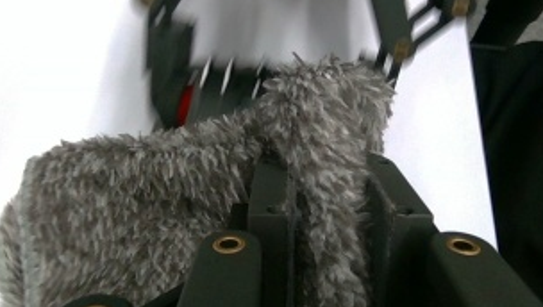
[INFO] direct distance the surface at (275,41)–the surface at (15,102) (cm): 12
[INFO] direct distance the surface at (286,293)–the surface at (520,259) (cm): 20
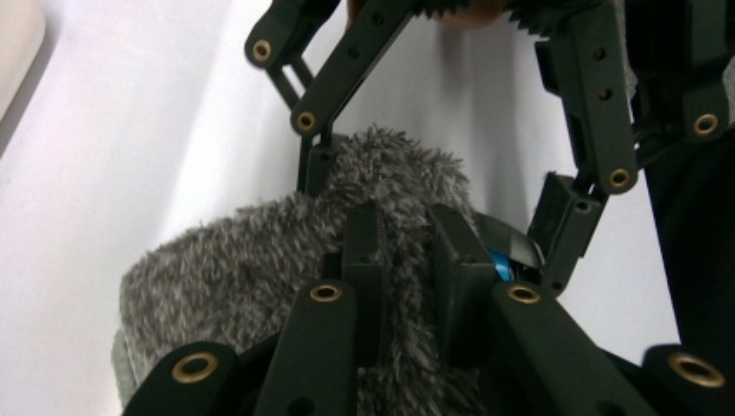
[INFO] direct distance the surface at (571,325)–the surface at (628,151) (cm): 6
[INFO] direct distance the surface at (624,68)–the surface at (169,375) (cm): 12
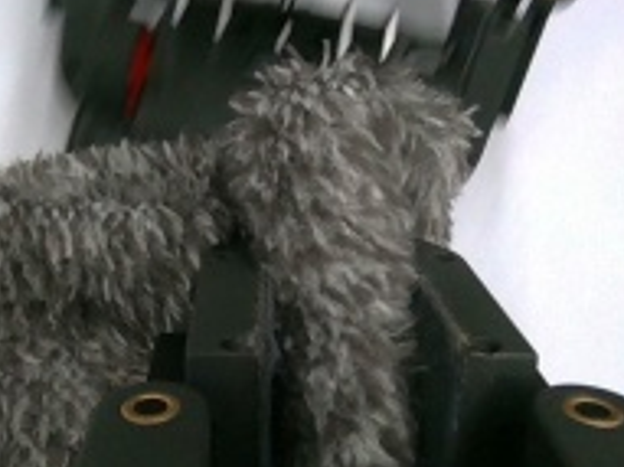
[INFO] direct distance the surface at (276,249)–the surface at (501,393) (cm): 3
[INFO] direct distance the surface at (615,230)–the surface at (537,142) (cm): 3
